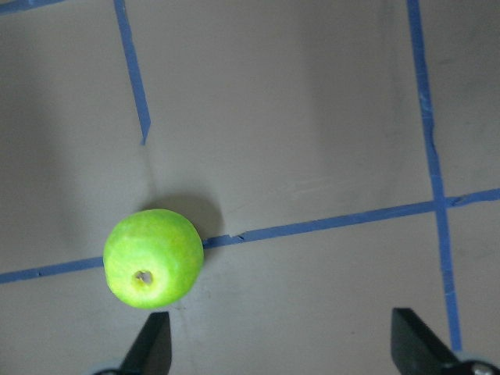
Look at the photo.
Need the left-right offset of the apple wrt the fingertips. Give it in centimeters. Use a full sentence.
For the fingers to line up with the apple, the hand should shift 8.7 centimeters left.

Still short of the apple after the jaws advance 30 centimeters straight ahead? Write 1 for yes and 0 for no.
0

